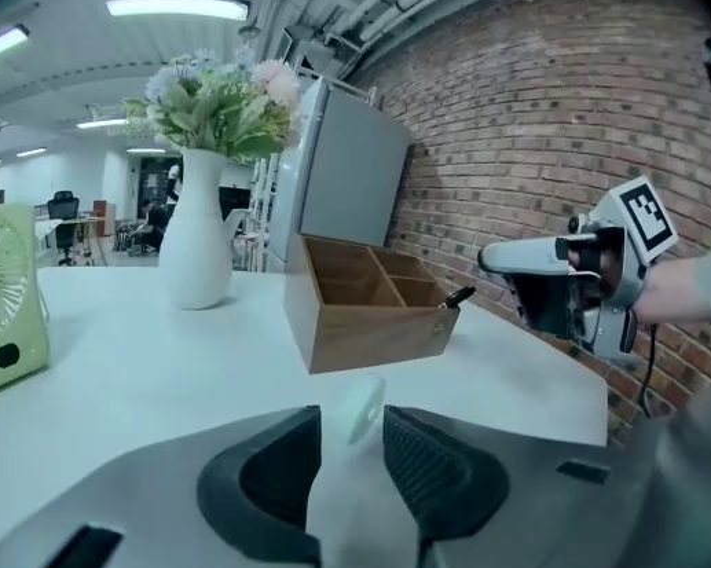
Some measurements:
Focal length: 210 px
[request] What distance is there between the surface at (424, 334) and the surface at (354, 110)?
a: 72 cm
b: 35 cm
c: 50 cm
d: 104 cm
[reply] d
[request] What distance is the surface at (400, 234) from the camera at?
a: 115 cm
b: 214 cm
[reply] a
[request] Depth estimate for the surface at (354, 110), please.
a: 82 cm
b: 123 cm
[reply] a
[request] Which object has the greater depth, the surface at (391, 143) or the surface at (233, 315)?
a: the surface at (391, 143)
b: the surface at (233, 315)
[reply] a
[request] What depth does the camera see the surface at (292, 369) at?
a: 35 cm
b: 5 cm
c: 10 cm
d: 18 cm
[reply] d
